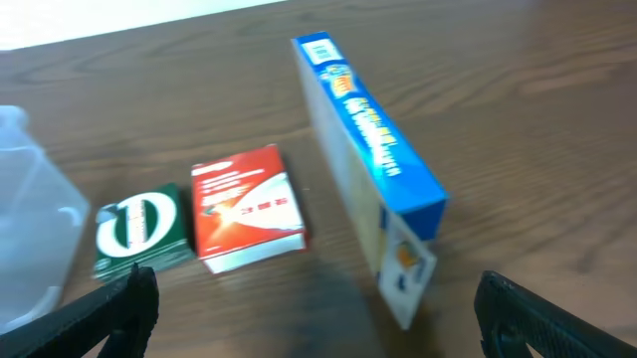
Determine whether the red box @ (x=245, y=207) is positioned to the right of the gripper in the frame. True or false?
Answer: false
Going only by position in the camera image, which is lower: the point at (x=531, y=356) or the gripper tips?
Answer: the point at (x=531, y=356)
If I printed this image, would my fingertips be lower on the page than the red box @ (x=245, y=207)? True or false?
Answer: true
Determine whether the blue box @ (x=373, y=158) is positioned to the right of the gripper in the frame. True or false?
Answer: true
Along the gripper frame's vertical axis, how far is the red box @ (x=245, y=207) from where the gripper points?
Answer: down: 45 millimeters
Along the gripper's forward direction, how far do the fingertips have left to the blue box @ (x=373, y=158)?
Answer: 73 millimeters
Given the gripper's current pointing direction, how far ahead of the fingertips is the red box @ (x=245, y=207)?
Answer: 131 millimeters
